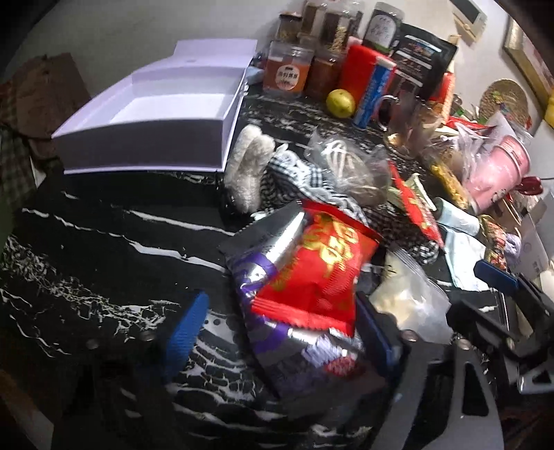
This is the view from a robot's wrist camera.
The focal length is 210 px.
Give the 3D distance separating the point at (421, 98) and the point at (320, 240). No need to be exact. Tell me briefly.
=> approx 16 in
how far apart the point at (296, 397) and the point at (203, 80)
No need to be exact. Tell me briefly.
=> About 17 in apart.
Is the point at (320, 240) nearer than 1.9 in to the camera or not? (Y/N)
=> N
